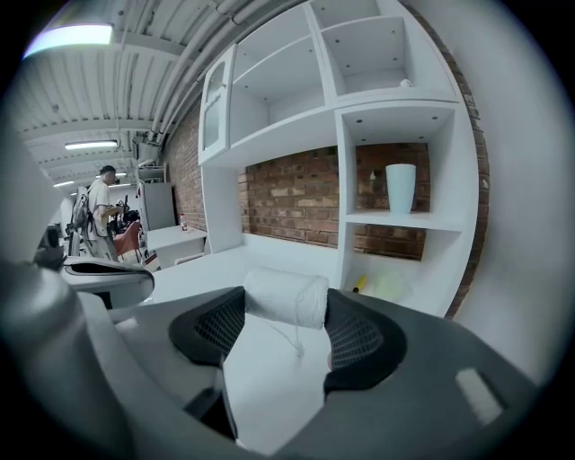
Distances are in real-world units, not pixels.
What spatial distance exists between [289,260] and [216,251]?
0.45m

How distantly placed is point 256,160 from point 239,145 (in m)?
0.22

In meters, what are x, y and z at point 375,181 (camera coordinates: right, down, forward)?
(0.369, -0.178, 0.483)

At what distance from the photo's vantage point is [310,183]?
2.136 ft

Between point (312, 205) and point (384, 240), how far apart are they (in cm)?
37.5

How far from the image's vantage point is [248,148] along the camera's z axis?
0.49 meters

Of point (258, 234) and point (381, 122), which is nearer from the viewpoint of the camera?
point (381, 122)

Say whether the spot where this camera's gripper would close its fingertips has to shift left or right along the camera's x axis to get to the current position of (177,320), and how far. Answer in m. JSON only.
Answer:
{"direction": "left", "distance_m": 0.036}

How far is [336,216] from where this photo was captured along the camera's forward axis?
61.1 cm

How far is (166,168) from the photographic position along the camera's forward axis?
2.23m

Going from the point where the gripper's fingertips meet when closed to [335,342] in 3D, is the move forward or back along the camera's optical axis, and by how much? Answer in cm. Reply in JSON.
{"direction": "back", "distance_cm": 3.7}

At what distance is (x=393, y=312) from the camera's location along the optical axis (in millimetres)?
47

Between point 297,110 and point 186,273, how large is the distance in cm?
92.2

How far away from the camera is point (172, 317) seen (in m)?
0.04

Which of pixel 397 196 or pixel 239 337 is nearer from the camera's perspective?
pixel 239 337

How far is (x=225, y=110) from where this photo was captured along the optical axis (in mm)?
429

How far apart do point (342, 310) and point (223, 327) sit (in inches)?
2.74

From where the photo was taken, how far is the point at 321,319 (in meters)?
0.08

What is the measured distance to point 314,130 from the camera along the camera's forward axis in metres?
0.36

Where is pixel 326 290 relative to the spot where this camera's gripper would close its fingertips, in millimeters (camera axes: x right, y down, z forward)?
(34, -9, -22)

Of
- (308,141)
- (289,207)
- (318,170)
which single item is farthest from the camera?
(289,207)

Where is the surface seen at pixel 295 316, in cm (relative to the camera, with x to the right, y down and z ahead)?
(0.6, 6.1, 8.0)

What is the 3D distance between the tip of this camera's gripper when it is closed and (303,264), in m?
0.51

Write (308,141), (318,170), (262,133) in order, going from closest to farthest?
(262,133)
(308,141)
(318,170)

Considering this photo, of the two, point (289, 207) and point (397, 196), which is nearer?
point (397, 196)

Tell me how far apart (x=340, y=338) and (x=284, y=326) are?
0.928ft

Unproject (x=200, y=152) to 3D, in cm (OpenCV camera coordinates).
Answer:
(-45.2, -38.7, 59.8)
